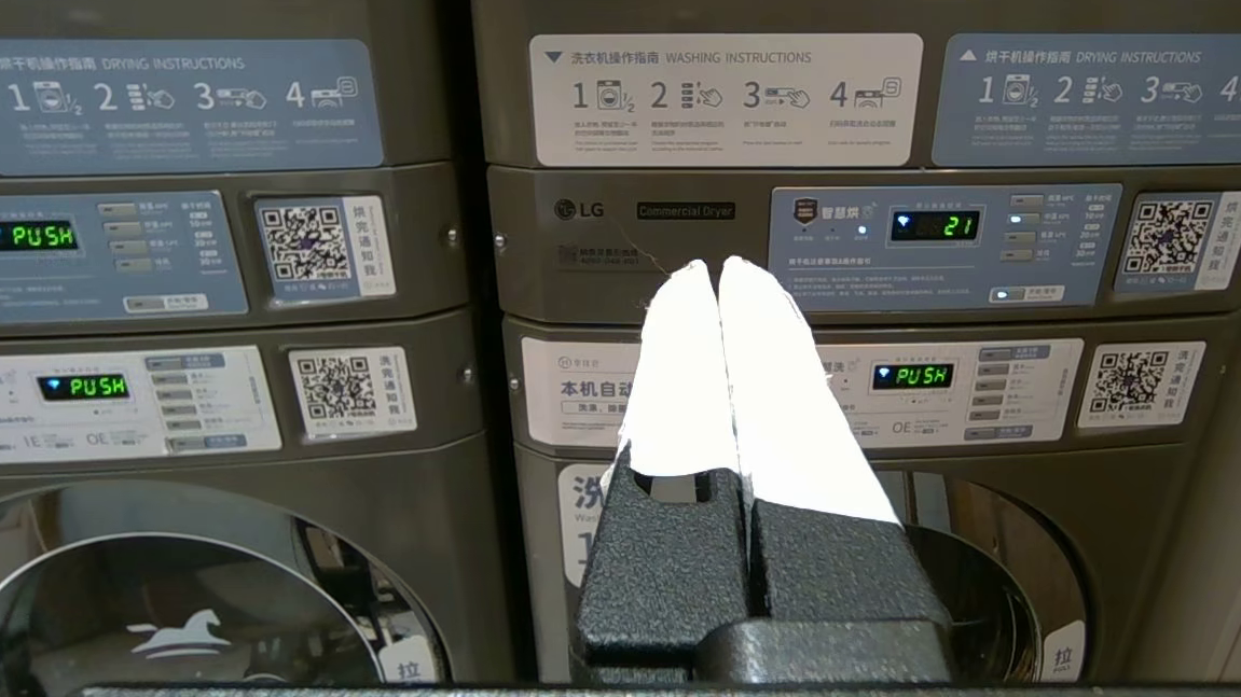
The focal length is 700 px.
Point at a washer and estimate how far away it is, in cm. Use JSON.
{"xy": [231, 490], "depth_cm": 63.4}
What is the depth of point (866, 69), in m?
0.498
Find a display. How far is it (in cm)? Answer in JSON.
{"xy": [917, 226], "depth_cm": 54.2}
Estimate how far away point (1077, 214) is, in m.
0.549
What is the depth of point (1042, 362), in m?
0.601
